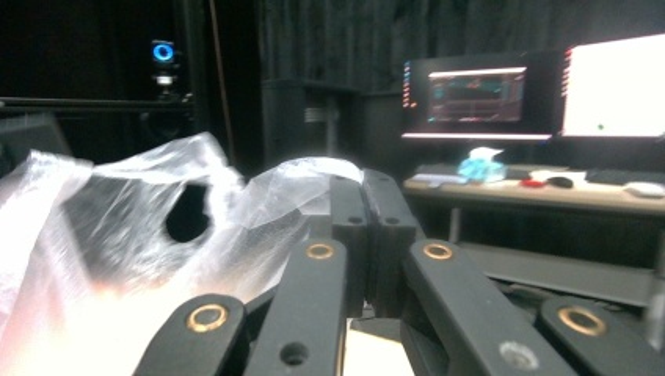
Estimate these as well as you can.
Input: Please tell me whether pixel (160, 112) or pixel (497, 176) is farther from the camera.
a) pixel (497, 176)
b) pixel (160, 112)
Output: b
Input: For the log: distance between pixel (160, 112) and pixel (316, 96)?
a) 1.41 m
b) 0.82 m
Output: b
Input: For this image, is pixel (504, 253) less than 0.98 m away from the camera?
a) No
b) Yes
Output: a
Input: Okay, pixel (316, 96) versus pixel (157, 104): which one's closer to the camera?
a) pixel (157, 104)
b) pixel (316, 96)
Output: a
